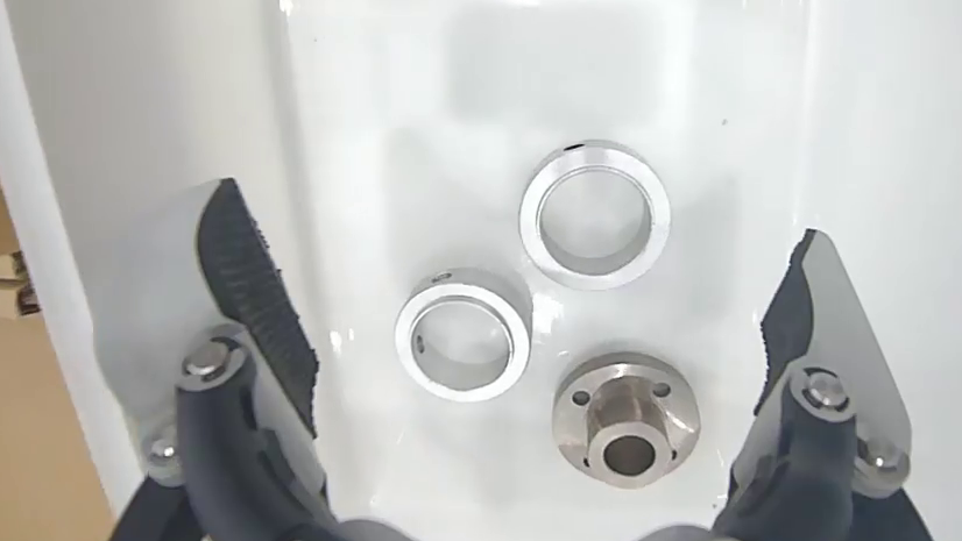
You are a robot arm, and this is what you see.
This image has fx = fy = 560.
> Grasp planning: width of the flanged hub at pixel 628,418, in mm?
Around 56 millimetres across.
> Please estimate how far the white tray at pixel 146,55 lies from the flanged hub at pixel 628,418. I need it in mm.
My estimate is 207 millimetres.
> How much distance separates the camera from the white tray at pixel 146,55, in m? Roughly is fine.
0.18 metres from the camera.
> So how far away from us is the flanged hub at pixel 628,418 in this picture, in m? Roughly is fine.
Estimated at 0.20 metres.
